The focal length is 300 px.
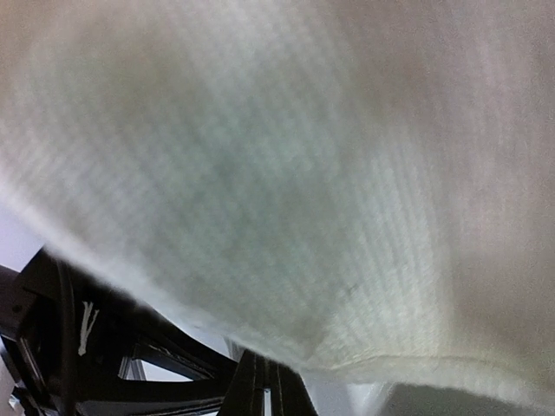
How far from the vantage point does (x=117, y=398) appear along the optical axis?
0.08 m

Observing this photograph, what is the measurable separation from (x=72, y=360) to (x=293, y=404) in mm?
79

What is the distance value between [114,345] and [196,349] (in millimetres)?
39

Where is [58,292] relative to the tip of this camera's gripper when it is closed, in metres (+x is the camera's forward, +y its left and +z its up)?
(-0.007, 0.077, 0.022)

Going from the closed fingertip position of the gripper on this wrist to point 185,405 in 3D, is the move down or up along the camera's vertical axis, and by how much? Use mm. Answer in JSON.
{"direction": "down", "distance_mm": 28}

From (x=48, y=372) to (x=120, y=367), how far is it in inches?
1.23

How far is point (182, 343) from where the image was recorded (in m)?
0.13

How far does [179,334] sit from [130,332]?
0.02 metres

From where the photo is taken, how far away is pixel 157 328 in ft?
0.41

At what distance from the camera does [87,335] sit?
93 millimetres

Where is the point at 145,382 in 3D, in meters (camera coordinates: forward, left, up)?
(0.096, 0.050, -0.068)

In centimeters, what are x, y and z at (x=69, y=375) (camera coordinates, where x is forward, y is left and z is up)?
(7.7, 7.1, -5.9)

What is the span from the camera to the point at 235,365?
12.8 cm

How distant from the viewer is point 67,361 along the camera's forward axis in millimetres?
79

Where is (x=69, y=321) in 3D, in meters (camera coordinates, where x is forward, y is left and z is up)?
(0.085, 0.072, -0.041)

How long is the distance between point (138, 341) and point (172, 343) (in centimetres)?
1.8

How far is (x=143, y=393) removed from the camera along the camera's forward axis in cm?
9.2

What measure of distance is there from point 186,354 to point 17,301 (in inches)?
3.15

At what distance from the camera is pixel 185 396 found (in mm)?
101

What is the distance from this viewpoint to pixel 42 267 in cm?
8.6
